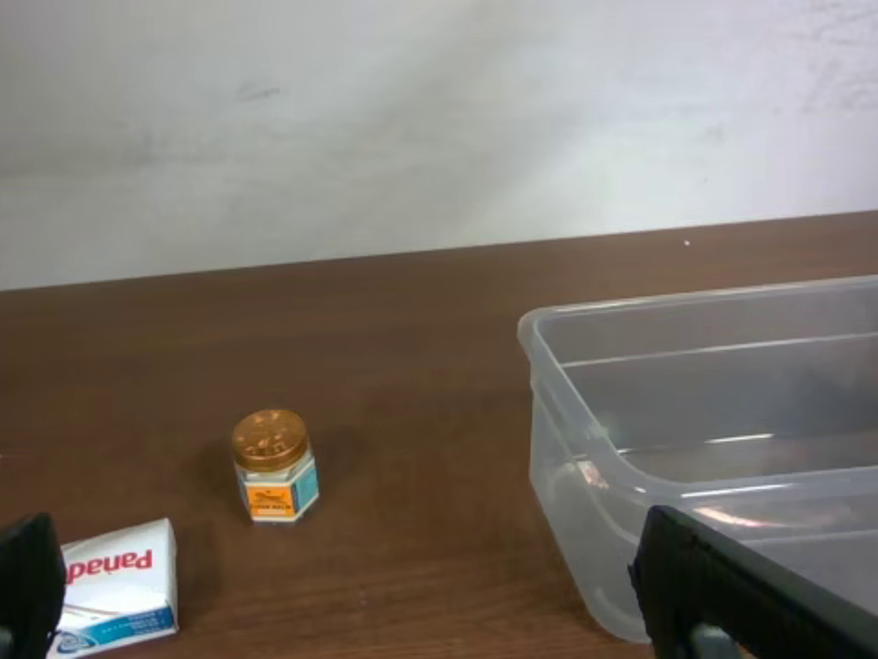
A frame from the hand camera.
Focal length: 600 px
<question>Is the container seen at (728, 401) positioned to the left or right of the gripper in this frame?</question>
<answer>right</answer>
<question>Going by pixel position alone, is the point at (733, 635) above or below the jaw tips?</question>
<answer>below</answer>
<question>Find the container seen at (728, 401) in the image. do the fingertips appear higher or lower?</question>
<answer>lower</answer>
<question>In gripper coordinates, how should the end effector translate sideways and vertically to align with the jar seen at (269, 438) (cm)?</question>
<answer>left 4.3cm, then down 10.7cm</answer>
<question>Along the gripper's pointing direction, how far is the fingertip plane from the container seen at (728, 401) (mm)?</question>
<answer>about 204mm</answer>
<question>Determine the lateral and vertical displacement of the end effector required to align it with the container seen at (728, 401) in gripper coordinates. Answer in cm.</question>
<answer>right 20.6cm, then down 10.5cm</answer>
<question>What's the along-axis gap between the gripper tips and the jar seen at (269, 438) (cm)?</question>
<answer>about 17.3cm</answer>
